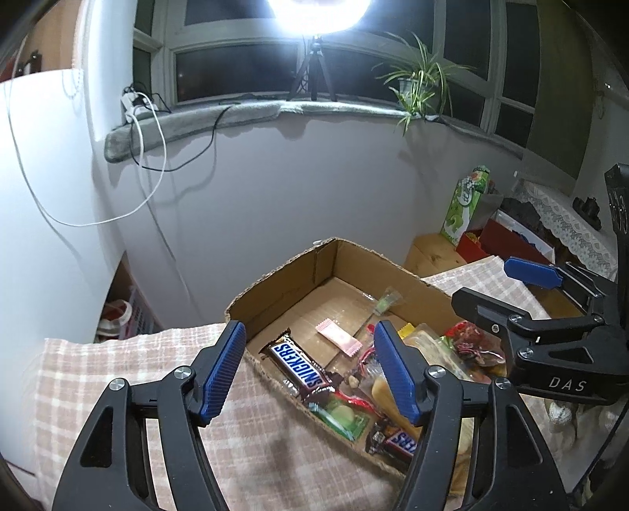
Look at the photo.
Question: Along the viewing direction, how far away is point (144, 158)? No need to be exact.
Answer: approximately 0.41 meters

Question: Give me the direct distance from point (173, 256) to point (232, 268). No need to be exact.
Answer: approximately 0.18 meters

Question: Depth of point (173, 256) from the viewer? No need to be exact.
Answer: approximately 0.59 meters

